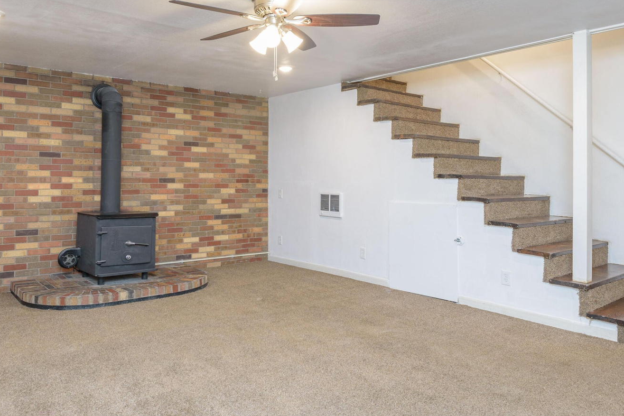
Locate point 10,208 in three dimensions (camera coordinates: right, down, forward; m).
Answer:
(-2.90, 0.00, 4.73)

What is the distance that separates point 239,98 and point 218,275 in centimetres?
223

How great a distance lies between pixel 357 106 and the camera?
17.5ft

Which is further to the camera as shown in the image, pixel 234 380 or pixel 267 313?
pixel 267 313

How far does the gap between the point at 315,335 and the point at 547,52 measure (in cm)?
353

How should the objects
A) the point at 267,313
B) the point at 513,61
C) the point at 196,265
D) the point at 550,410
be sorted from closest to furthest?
the point at 550,410, the point at 267,313, the point at 513,61, the point at 196,265

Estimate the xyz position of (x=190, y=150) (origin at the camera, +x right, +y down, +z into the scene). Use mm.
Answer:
(-1445, -691, 5855)

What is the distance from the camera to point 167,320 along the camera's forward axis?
3869 mm

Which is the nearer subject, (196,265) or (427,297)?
(427,297)

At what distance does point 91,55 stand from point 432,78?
3.65 meters

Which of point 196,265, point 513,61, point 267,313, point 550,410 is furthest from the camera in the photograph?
point 196,265

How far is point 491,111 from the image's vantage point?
5.24 m

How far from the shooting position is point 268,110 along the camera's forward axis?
21.4 ft

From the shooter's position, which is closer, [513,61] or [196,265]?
[513,61]

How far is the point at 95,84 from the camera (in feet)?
16.8

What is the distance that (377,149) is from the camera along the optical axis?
5.16 meters

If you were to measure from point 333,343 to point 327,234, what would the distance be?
249 centimetres

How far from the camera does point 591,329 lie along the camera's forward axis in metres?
3.54

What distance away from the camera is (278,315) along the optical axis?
4.02 metres

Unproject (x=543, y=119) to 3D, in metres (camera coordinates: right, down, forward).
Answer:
(2.26, -0.87, 4.83)

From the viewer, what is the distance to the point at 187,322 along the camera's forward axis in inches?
151

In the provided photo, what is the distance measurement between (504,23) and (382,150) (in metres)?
1.95

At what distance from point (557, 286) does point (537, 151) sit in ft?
5.52
